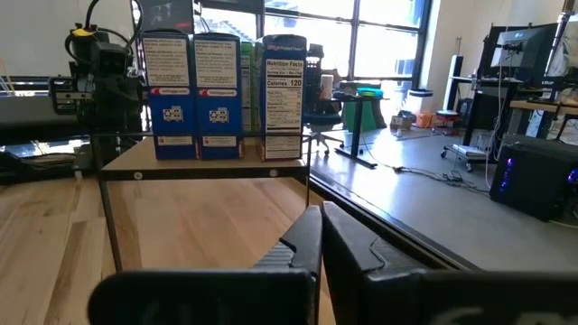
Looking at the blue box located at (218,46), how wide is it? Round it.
About 4cm, judging by the image.
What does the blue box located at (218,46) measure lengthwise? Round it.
Looks like 12cm.
